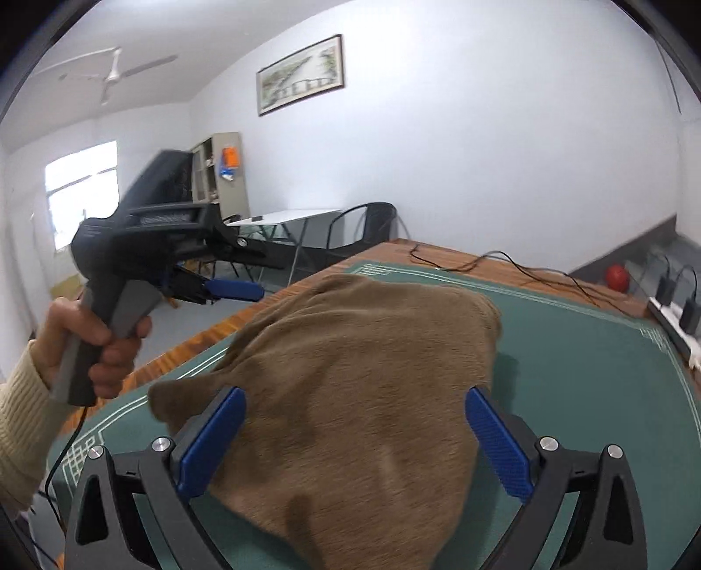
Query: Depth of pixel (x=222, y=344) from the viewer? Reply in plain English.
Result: Its depth is about 1.1 ft.
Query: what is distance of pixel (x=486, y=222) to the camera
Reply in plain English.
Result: It's roughly 5.4 ft from the lens.
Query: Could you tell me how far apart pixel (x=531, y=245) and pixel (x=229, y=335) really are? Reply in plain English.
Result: My estimate is 6.1 ft.
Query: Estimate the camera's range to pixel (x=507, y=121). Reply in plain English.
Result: It's about 4.1 ft away.
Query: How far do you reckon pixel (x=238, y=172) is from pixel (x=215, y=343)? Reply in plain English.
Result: Looks like 10.2 ft.
